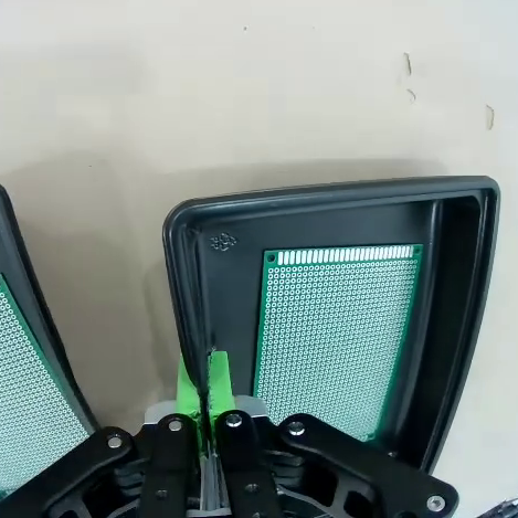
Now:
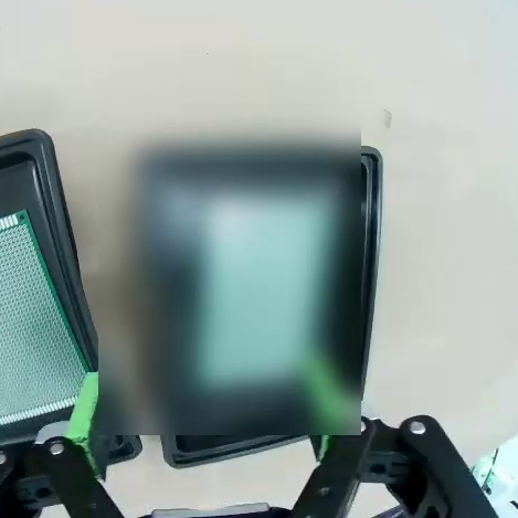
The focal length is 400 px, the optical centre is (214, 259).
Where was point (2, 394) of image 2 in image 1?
[6, 466]
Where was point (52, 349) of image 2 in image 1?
[55, 425]
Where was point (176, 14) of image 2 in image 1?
out of view
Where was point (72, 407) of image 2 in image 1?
hidden
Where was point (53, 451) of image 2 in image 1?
on the gripper
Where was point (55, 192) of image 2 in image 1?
[20, 270]
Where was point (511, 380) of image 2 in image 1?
out of view
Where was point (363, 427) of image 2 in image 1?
on the gripper
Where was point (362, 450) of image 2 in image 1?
on the gripper
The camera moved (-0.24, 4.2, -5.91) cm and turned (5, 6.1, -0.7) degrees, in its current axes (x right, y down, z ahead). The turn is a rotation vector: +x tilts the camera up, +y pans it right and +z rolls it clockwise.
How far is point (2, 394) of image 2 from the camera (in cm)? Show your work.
Same point in image 1: (6, 466)
Lens distortion: too large to triangulate
Estimated depth ≈ 21.2 cm
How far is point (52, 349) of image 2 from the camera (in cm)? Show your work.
Same point in image 1: (55, 425)
Lens distortion: too large to triangulate
Estimated depth ≈ 21.5 cm
